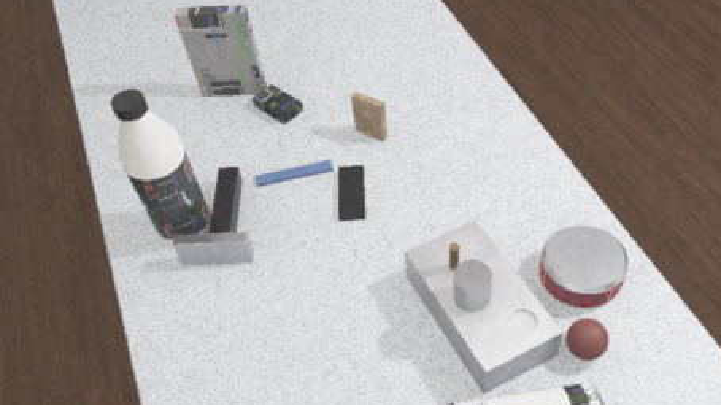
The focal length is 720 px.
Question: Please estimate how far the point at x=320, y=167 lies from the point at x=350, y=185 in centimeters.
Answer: 4.8 centimetres.

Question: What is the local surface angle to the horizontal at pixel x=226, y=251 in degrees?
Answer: 90 degrees.

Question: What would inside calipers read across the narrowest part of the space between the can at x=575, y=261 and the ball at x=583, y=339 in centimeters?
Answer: 2.4 centimetres.

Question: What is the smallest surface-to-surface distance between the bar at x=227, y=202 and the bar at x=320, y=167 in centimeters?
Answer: 1.5 centimetres.

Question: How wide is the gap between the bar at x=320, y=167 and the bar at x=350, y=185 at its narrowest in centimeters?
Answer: 0.6 centimetres.

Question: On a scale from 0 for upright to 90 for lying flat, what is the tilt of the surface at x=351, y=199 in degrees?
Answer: 90 degrees.

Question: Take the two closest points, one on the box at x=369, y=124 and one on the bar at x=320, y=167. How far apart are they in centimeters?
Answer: 5.8 centimetres.

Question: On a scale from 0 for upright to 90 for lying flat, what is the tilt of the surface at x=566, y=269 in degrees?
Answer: 89 degrees.

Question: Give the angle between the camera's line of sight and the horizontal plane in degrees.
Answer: 49 degrees.

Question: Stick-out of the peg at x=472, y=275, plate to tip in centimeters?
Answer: 3.5 centimetres.

